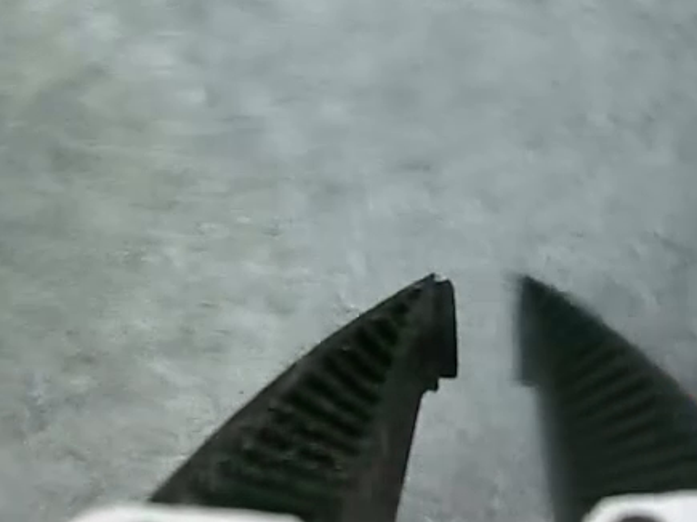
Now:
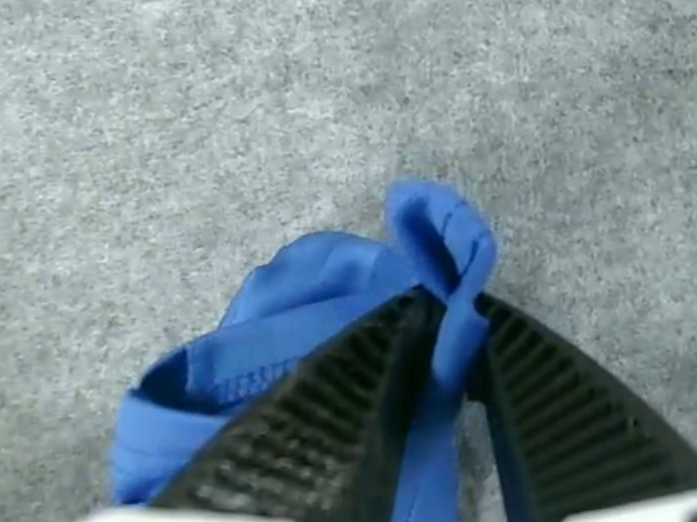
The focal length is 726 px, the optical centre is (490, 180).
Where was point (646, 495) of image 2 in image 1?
on the gripper
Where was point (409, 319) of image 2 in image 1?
on the gripper
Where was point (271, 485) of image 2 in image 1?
on the gripper
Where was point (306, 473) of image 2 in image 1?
on the gripper
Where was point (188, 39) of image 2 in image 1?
out of view
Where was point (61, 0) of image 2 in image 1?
out of view
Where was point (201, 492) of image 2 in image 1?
on the gripper
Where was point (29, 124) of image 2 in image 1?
out of view
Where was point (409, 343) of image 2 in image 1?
on the gripper
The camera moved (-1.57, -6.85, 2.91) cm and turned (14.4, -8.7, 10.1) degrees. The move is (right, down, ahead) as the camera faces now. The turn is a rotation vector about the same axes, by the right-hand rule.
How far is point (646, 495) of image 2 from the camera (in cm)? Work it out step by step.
Match in image 1: it moves with the camera, so can't triangulate
Estimated depth ≈ 8.3 cm
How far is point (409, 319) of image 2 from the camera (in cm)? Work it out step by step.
Match in image 1: it moves with the camera, so can't triangulate
Estimated depth ≈ 12.3 cm
